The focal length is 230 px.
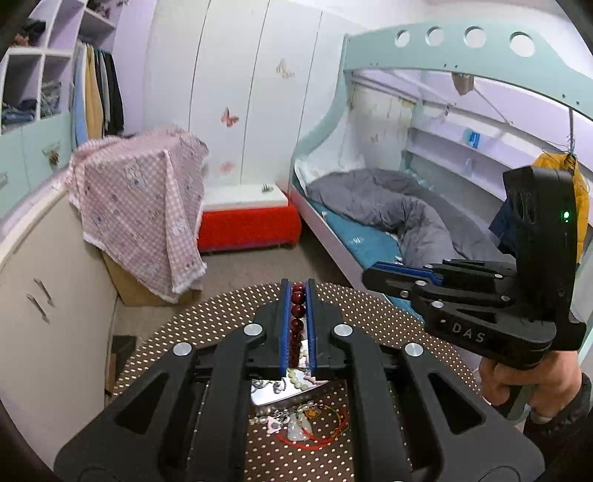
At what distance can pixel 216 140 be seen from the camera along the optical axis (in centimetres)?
138.8

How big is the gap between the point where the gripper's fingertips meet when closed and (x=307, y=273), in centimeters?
137.8

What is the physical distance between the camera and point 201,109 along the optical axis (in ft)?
4.061

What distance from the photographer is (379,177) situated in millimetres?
1533

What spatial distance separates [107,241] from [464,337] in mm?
1124

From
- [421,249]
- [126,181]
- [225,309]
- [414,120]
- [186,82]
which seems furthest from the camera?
[414,120]

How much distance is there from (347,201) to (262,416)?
1.229 m

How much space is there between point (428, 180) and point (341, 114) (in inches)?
39.04

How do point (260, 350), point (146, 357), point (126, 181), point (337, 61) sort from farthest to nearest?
point (337, 61) > point (126, 181) > point (146, 357) > point (260, 350)

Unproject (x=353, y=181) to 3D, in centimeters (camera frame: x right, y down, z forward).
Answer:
(37.6, -32.7, 149.0)

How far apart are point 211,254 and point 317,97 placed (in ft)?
4.387

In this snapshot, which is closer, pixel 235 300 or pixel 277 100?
pixel 235 300

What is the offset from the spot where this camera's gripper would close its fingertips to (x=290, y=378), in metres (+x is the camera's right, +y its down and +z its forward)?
(-0.010, 0.164, 0.129)

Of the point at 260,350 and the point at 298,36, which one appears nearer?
the point at 260,350

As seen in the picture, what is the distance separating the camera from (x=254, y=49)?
44.38 inches

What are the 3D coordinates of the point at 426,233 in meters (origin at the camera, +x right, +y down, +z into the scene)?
(0.566, 0.015, 0.894)

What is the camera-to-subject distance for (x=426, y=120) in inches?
66.32

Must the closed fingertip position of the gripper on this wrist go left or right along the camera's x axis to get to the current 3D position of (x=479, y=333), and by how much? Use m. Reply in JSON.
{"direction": "right", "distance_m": 0.087}

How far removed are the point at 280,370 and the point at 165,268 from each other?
1.010 meters

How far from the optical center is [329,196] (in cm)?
138.0

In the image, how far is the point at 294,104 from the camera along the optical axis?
143.7 cm

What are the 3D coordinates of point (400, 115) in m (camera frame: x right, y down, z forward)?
(0.927, -1.027, 1.740)

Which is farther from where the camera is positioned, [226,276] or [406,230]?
[226,276]

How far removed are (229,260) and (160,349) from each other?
1238mm

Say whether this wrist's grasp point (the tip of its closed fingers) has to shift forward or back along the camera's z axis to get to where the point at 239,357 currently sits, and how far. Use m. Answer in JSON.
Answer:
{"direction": "back", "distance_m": 0.067}

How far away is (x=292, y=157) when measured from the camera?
64.90 inches

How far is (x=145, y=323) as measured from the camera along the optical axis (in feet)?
3.023
